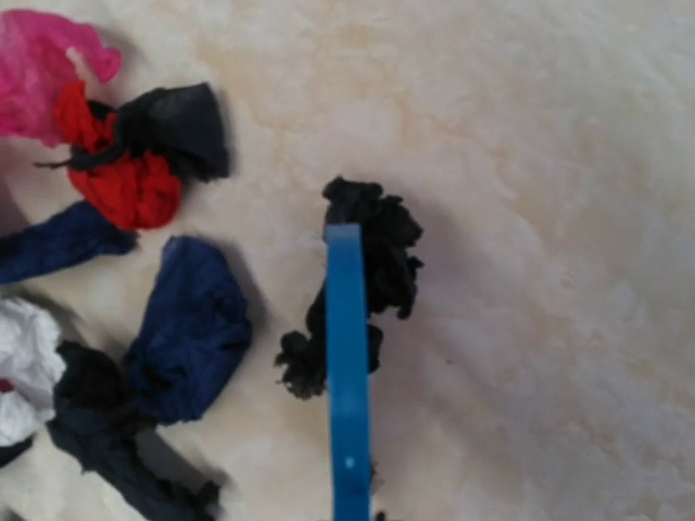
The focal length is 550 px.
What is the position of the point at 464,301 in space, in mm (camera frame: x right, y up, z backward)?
(49, -16, -220)

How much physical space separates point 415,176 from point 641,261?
0.120 meters

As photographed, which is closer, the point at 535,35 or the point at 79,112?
the point at 79,112

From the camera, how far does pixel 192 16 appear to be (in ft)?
0.709

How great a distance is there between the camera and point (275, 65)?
22.0cm

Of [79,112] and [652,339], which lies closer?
[79,112]

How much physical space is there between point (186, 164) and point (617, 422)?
0.693 ft

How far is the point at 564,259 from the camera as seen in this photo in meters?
0.235

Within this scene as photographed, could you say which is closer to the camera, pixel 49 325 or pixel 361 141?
pixel 49 325

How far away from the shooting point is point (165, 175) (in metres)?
0.186

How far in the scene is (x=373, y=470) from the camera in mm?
198

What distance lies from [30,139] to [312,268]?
0.389ft

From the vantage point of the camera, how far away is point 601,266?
0.239 meters

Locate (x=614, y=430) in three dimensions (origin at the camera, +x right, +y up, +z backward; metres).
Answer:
(0.121, -0.075, -0.226)

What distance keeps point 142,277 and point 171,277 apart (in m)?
0.015

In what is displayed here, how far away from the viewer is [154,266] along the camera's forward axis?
0.194m

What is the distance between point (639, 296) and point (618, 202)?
0.046 meters

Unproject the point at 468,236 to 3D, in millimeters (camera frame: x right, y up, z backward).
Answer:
(52, 10, -226)

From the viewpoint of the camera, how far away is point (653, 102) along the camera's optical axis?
26.9 centimetres

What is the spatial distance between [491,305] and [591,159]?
9.3cm

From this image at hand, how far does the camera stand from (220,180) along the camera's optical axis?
0.675 ft

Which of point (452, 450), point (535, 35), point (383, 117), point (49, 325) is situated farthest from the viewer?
point (535, 35)

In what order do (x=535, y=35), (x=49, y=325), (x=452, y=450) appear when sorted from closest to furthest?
(x=49, y=325) < (x=452, y=450) < (x=535, y=35)
